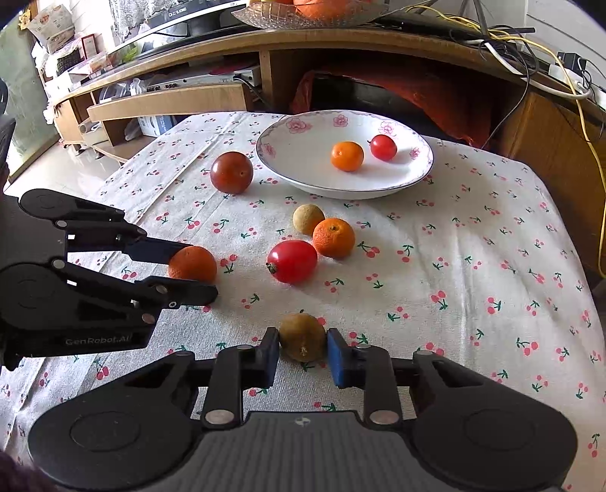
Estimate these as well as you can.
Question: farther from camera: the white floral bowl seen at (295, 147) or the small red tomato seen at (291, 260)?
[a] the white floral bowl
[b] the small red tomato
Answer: [a]

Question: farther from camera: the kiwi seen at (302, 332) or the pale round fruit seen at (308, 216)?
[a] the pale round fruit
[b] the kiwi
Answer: [a]

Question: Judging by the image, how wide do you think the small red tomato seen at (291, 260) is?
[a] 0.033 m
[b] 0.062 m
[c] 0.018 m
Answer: [a]

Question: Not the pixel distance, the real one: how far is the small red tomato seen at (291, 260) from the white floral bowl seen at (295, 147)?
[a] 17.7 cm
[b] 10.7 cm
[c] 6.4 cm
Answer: [a]

